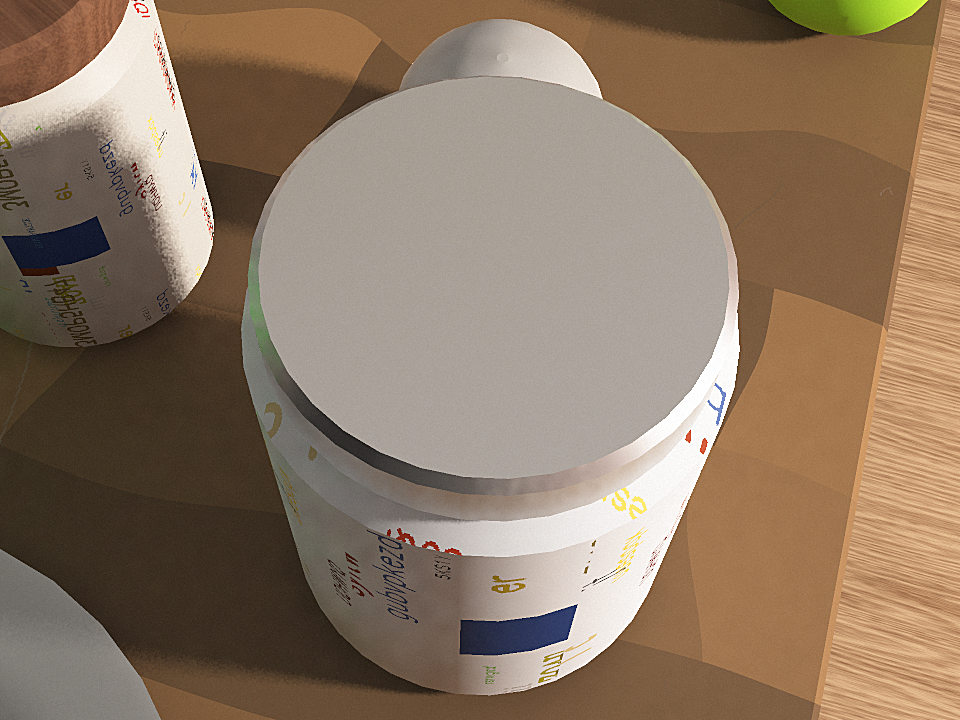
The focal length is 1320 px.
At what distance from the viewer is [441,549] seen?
0.217 meters

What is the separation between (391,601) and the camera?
0.251 m

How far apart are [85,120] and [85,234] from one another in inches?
1.41

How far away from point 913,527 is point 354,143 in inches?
34.26

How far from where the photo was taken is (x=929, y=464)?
40.66 inches

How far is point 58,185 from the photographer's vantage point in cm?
28.2

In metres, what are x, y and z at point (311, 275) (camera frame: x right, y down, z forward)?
(-0.028, -0.014, 0.218)

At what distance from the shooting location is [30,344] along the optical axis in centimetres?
34.7

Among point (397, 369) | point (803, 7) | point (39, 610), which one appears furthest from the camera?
point (803, 7)

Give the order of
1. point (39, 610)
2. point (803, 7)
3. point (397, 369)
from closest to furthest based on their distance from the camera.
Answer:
point (397, 369) < point (39, 610) < point (803, 7)

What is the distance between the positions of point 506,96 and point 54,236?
0.119 m

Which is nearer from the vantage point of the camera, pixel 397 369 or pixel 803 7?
pixel 397 369

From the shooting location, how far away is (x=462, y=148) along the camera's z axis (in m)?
0.230

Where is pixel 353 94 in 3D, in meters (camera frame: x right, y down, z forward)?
(-0.037, -0.078, 0.388)

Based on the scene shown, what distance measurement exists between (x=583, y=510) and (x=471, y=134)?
0.069 metres

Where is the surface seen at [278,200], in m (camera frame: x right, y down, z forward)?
(-0.034, -0.027, 0.224)

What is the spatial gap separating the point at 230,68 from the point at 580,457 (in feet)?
0.760

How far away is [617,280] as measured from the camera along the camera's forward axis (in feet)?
0.717

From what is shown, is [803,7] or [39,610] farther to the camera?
[803,7]

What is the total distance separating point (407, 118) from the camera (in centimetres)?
23.3

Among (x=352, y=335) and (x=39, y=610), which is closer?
(x=352, y=335)

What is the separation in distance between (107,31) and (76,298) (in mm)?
78

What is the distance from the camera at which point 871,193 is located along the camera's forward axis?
37.5 cm
